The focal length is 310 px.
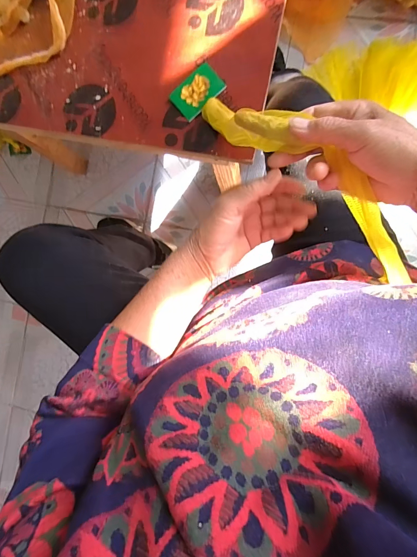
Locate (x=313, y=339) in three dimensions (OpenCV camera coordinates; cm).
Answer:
(6.8, 4.0, 20.4)

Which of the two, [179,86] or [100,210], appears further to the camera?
[100,210]

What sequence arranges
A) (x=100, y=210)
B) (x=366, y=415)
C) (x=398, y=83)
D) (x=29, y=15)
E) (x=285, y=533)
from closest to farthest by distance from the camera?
1. (x=285, y=533)
2. (x=366, y=415)
3. (x=29, y=15)
4. (x=398, y=83)
5. (x=100, y=210)

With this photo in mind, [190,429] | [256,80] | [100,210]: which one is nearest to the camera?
[190,429]

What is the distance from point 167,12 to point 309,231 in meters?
0.337

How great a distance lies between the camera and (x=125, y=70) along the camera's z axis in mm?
405

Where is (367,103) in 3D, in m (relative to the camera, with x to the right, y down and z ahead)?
(0.131, -0.144, 0.258)

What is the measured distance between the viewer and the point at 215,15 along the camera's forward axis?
389mm

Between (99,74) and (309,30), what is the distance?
71.3 cm

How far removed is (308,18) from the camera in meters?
0.829

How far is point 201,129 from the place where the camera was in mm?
387

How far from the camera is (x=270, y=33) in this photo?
37.9 centimetres

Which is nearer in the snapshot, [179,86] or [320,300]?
[320,300]

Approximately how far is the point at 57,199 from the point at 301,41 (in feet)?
2.698

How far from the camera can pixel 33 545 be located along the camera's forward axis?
0.585 ft

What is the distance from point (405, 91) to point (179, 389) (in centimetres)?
87.7

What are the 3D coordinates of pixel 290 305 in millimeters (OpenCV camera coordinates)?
(68, 22, 261)

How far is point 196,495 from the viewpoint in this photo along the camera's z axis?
0.152m

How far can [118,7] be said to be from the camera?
1.341 ft

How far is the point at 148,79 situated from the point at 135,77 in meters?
0.017

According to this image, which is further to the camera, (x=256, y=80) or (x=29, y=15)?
(x=29, y=15)

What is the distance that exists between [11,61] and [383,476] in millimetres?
583

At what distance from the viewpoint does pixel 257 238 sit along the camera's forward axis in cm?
35.5
